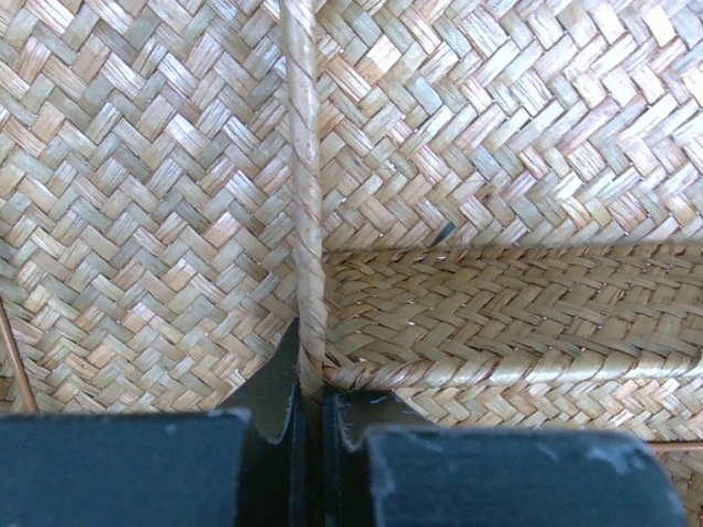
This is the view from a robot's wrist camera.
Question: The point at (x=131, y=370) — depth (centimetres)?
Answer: 17

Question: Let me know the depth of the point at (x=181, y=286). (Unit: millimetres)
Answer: 159

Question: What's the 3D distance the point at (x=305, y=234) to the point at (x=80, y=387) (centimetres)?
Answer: 13

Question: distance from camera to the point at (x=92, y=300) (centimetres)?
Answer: 16

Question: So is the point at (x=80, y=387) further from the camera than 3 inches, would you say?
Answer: yes

